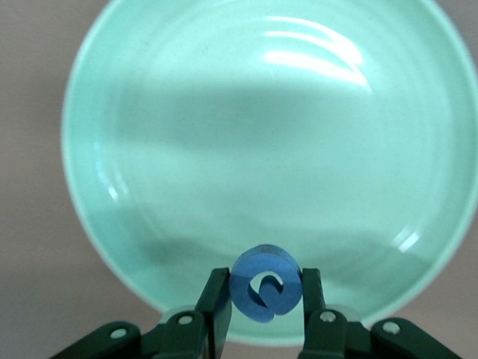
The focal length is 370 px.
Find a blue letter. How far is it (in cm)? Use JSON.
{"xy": [262, 282], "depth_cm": 14.6}
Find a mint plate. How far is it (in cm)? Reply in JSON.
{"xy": [173, 134], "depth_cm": 19.3}
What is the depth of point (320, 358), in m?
0.09
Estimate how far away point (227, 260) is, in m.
0.21
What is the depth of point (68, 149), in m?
0.17
